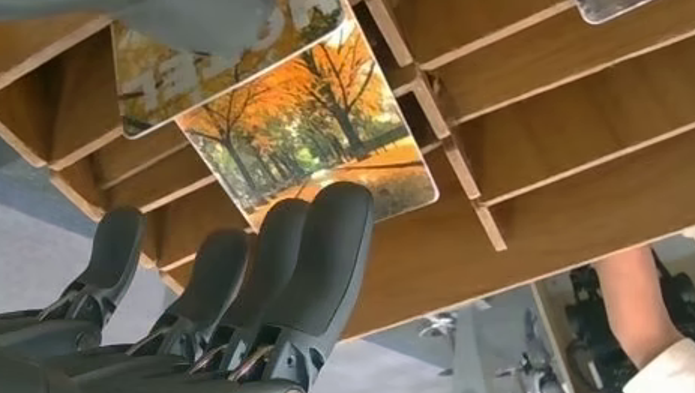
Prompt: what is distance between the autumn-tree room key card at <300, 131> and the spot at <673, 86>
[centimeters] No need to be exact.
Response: 11 cm

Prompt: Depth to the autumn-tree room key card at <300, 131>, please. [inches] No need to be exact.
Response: 7 in

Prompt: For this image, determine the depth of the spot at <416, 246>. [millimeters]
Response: 235 mm

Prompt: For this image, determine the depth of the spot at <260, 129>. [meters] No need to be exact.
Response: 0.17 m

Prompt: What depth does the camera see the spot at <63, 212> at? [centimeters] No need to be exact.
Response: 172 cm

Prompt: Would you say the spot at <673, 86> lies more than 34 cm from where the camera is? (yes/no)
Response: No

